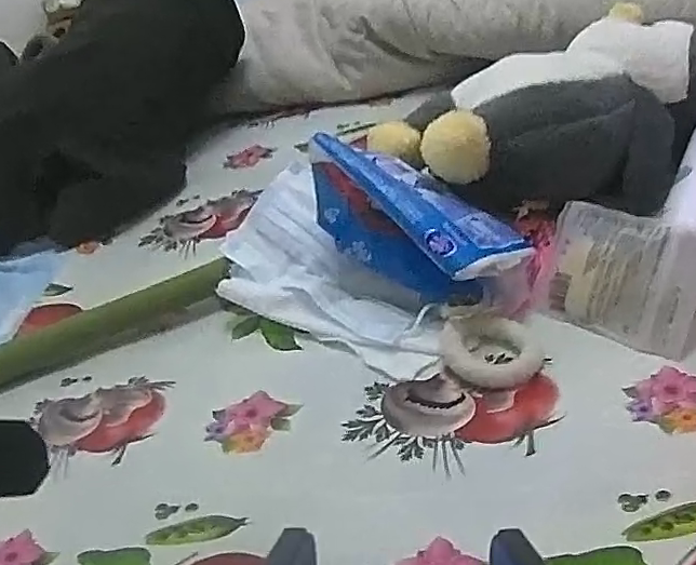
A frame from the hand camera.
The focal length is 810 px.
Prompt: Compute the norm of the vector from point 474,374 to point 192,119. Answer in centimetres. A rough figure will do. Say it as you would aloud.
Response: fifty-five centimetres

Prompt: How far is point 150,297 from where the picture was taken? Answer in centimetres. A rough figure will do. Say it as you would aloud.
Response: sixty-one centimetres

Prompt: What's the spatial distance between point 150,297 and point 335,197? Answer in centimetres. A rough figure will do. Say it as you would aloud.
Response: seventeen centimetres

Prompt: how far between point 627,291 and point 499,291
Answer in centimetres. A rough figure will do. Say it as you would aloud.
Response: eight centimetres

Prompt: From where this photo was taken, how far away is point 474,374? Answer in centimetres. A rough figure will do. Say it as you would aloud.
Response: forty-seven centimetres

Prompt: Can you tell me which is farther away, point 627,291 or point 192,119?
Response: point 192,119

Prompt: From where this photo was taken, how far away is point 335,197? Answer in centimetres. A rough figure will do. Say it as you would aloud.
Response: fifty-four centimetres

